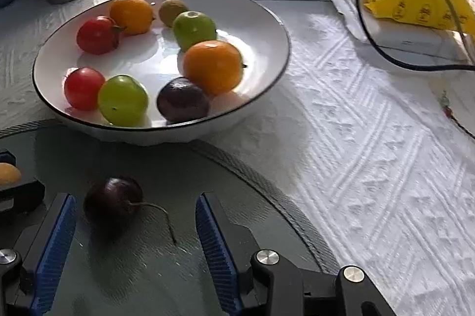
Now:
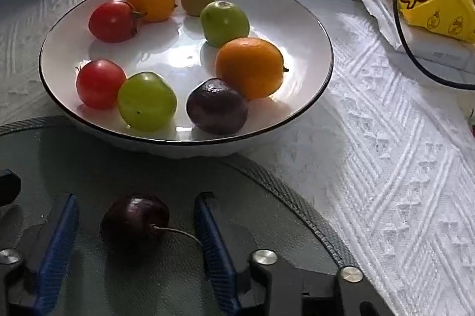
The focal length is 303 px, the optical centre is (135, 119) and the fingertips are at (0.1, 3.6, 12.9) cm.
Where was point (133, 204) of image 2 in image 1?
[110, 183]
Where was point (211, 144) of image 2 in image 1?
[172, 128]
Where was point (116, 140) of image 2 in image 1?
[97, 132]
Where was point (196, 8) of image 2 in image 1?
[170, 19]
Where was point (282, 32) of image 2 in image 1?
[248, 35]
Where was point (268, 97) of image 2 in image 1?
[232, 91]
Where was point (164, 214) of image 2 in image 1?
[139, 192]
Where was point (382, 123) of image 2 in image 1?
[346, 109]
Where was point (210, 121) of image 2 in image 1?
[176, 113]
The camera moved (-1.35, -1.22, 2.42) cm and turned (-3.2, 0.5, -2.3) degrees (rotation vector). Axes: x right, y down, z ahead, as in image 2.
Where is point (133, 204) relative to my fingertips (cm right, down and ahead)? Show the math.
Same point in image 1: (110, 183)
Lens distortion: small
Corrected for the turn = (110, 183) rotated by (3.2, -0.5, 2.3) degrees = (105, 164)
Shift in y = 164 − 204 = -40 px
Pixels from centre = 164 − 119 = 45 px
Depth = (focal length × move down − pixels from centre × move ahead) / shift = (303 × (-1.22) − 45 × 2.42) / (-40) = (-369.66 − 108.9) / (-40) = -478.56 / (-40) = 12.0 cm
Right of the camera = (x − centre x) × depth / focal length = (133 − 135) × 12.0 / 303 = -0.1 cm
Down from the camera = (y − centre y) × depth / focal length = (204 − 119) × 12.0 / 303 = 3.4 cm
From the fingertips = (right, down, depth) − fingertips = (-0.1, 3.4, 12.0) − (0.1, 3.6, 12.9) = (-0.2, -0.2, -0.9) cm
Would closing now pinch that exact spot? yes
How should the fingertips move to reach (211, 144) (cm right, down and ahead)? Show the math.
Same point in image 1: (172, 128)
Lens distortion: small
Corrected for the turn = (172, 128) rotated by (3.2, -0.5, 2.3) degrees = (169, 112)
Shift in x = 169 − 211 = -42 px
Pixels from centre = 169 − 135 = 34 px
Depth = (focal length × move right − pixels from centre × move ahead) / shift = (303 × (-1.35) − 34 × 2.42) / (-42) = (-409.05 − 82.28) / (-42) = -491.33 / (-42) = 11.7 cm
Right of the camera = (x − centre x) × depth / focal length = (211 − 135) × 11.7 / 303 = 2.9 cm
Down from the camera = (y − centre y) × depth / focal length = (144 − 119) × 11.7 / 303 = 1.0 cm
From the fingertips = (right, down, depth) − fingertips = (2.9, 1.0, 11.7) − (0.1, 3.6, 12.9) = (2.8, -2.6, -1.2) cm
Would closing now pinch that exact spot? no
